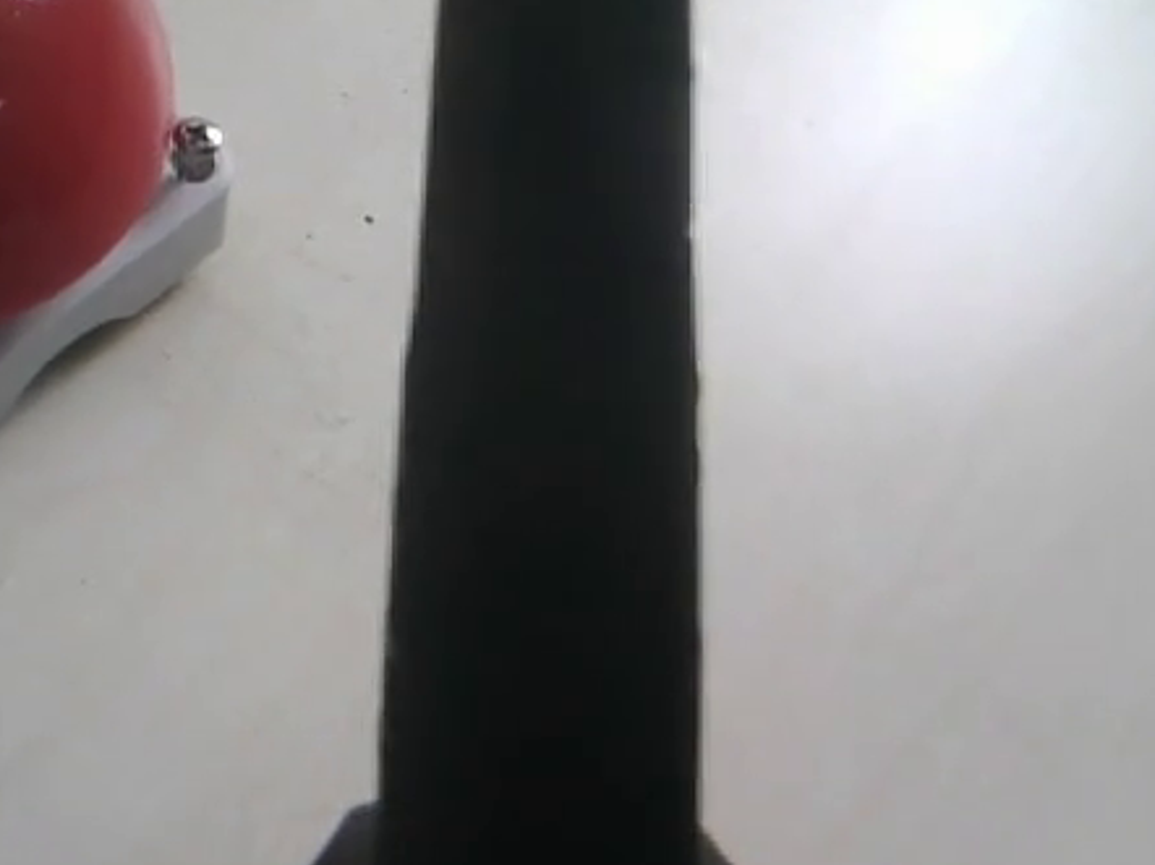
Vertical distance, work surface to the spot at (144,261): 2 cm
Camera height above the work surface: 22 cm
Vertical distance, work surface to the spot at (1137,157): 0 cm
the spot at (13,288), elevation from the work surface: 4 cm
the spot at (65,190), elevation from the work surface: 5 cm
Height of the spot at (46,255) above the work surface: 5 cm
